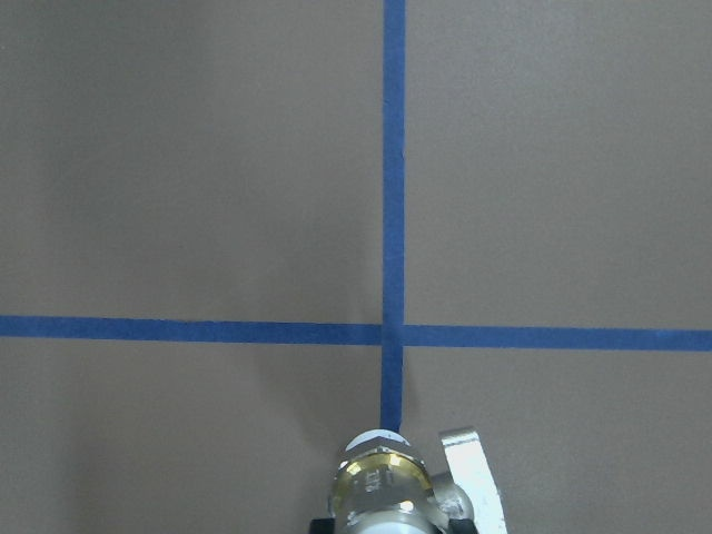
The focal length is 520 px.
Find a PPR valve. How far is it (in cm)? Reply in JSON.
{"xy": [384, 492], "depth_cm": 17.1}
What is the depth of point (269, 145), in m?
0.237
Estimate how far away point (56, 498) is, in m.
0.243
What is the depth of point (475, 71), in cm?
23.6
